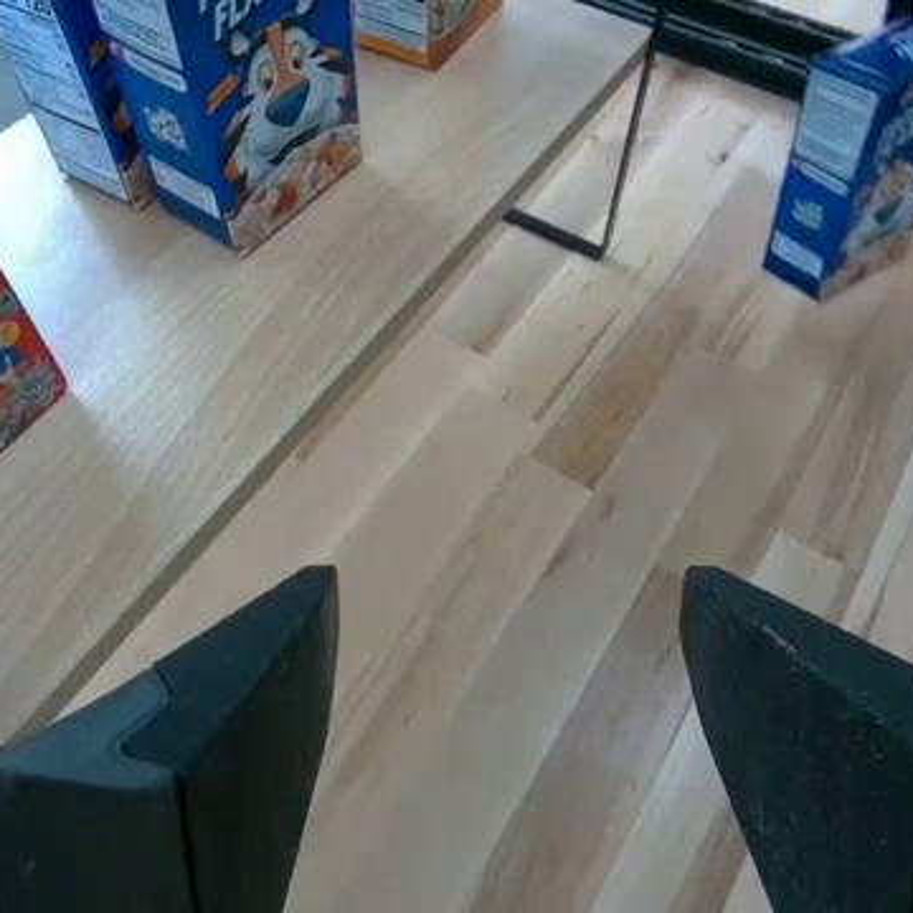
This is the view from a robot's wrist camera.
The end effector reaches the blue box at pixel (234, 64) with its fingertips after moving 8 cm to the left, 8 cm up and 18 cm forward.
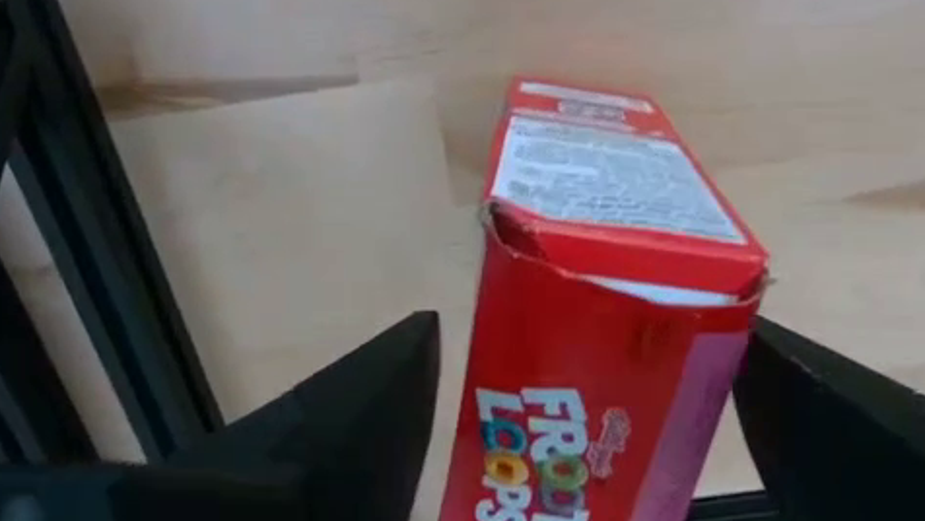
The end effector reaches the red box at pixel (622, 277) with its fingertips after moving 0 cm to the right, 2 cm up and 2 cm back.
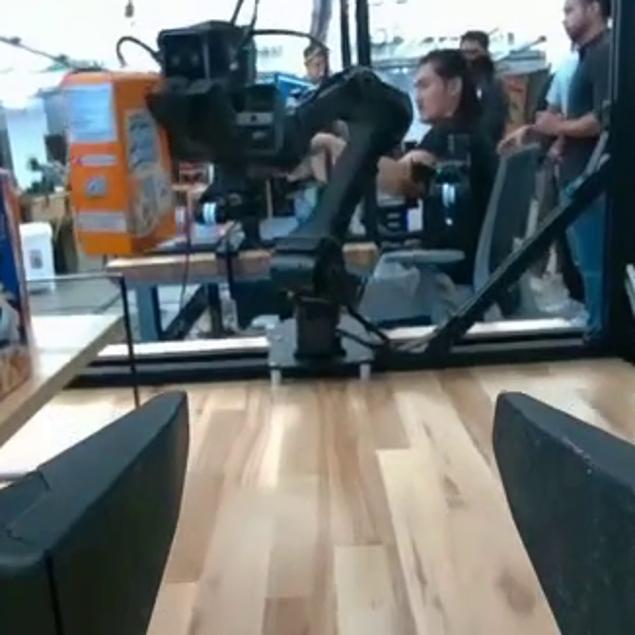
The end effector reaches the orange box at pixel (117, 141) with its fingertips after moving 13 cm to the left, 2 cm up and 34 cm forward.
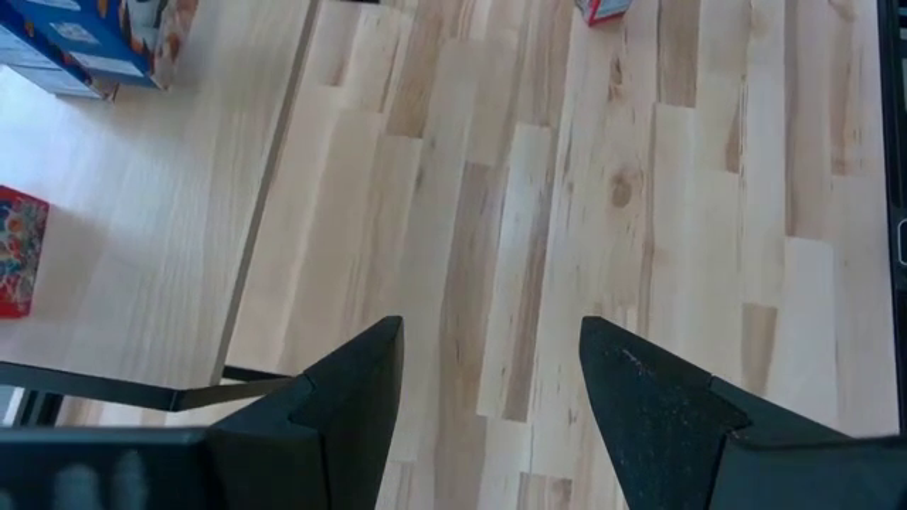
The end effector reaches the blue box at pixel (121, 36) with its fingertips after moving 19 cm to the left, 8 cm up and 17 cm forward.
